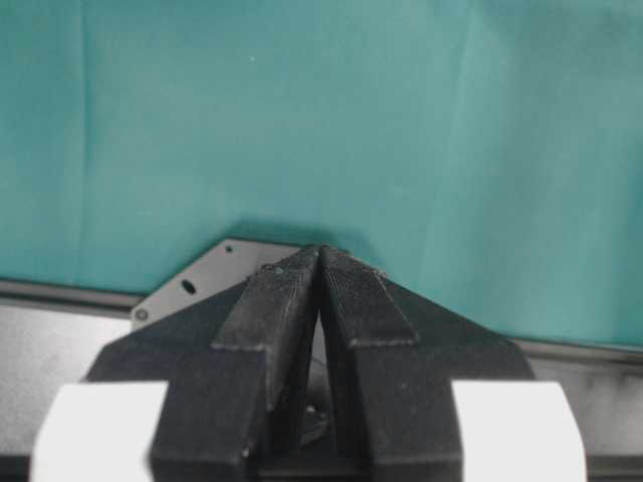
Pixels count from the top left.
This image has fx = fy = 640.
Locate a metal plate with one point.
196,286
